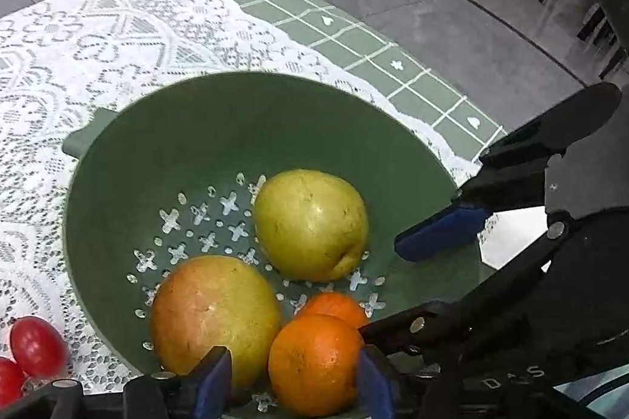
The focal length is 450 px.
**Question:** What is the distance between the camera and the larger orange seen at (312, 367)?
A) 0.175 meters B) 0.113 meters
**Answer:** A) 0.175 meters

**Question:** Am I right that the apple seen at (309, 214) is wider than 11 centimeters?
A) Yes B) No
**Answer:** B) No

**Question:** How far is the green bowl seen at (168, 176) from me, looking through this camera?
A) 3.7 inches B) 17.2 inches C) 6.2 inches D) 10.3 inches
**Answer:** D) 10.3 inches

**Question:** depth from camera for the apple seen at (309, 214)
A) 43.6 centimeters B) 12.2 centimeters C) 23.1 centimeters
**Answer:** C) 23.1 centimeters

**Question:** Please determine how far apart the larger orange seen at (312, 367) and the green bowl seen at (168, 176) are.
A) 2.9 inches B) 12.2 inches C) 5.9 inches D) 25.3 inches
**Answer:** C) 5.9 inches

